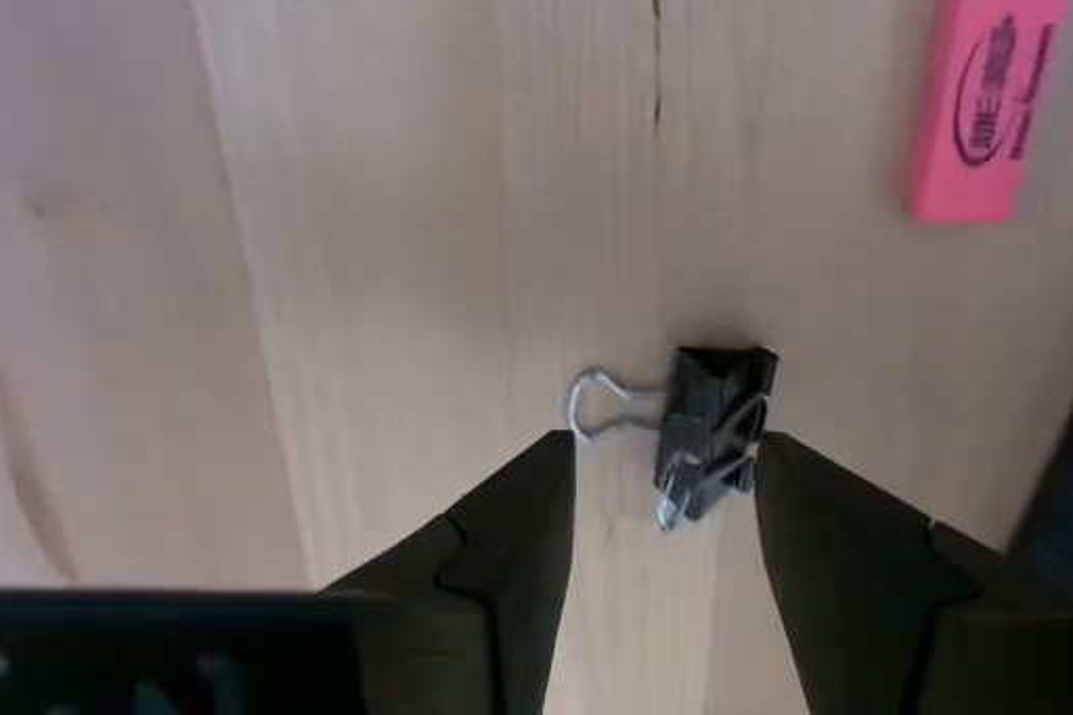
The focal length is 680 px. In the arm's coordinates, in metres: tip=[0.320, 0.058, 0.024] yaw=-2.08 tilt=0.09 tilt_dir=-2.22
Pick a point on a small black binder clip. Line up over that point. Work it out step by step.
Small black binder clip: at (724, 388)
Where the gripper would land: (639, 376)
Gap right in the picture ≈ 0.016 m
Gap up in the picture ≈ 0.000 m
Picture right, in the arm's axes = (cos(yaw), sin(yaw)) = (cos(-2.08), sin(-2.08)) = (-0.487, -0.873)
Picture up, in the arm's axes = (-sin(yaw), cos(yaw)) = (0.873, -0.487)
Move = gap right × picture right + gap up × picture up = 0.016 × (-0.487, -0.873) + 0.000 × (0.873, -0.487) = (-0.008, -0.014) m
Target = tip + move = (0.320, 0.058) + (-0.008, -0.014) = (0.312, 0.044) m
Length of the move = √((-0.008)² + (-0.014)²) = 0.016 m
Lined up already (within 0.02 m)? 0.016 < 0.02, so yes
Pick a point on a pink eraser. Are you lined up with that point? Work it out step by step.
Pink eraser: at (996, 87)
Where the gripper would land: (639, 376)
Gap right in the picture ≈ 0.065 m
Gap up in the picture ≈ 0.057 m
Picture right, in the arm's axes = (cos(yaw), sin(yaw)) = (cos(-2.08), sin(-2.08)) = (-0.487, -0.873)
Picture up, in the arm's axes = (-sin(yaw), cos(yaw)) = (0.873, -0.487)
Move = gap right × picture right + gap up × picture up = 0.065 × (-0.487, -0.873) + 0.057 × (0.873, -0.487) = (0.018, -0.085) m
Target = tip + move = (0.320, 0.058) + (0.018, -0.085) = (0.338, -0.027) m
Length of the move = √(0.018² + (-0.085)²) = 0.087 m
Lined up (within 0.02 m)? 0.087 ≥ 0.02, so no
